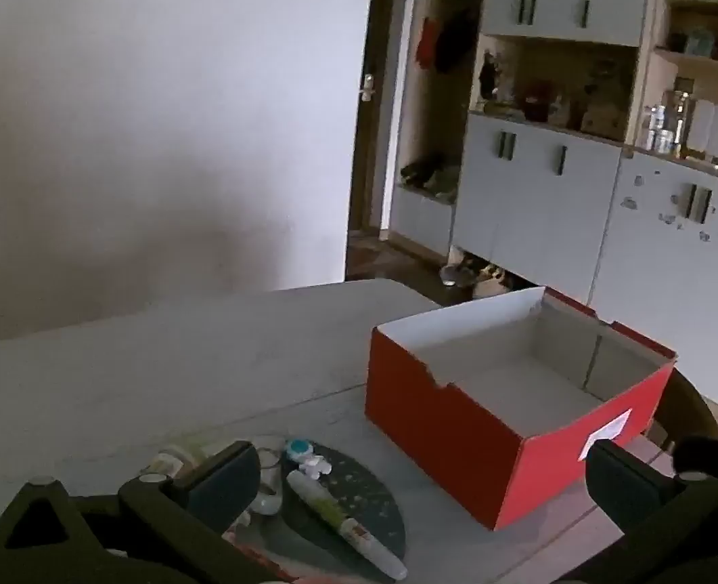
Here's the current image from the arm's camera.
> Farther one, the point at x=467, y=141 or the point at x=424, y=522?
(A) the point at x=467, y=141
(B) the point at x=424, y=522
(A) the point at x=467, y=141
> How far apart are the point at x=671, y=265 and the point at x=356, y=483 in real space, point to point?
(A) 297.5cm
(B) 190.8cm
(B) 190.8cm
> Which of the point at x=574, y=363 or the point at x=49, y=19 is the shorter distance from the camera?
(A) the point at x=574, y=363
(B) the point at x=49, y=19
(A) the point at x=574, y=363
> how far between the point at x=49, y=19 and the point at x=467, y=141
(A) 106.6cm
(B) 49.7cm
(C) 228.4cm
(C) 228.4cm
> So how far away from us is the point at x=356, y=483 in this picture?
(A) 14.6cm
(B) 25.9cm
(C) 45.9cm
(D) 81.3cm
(C) 45.9cm
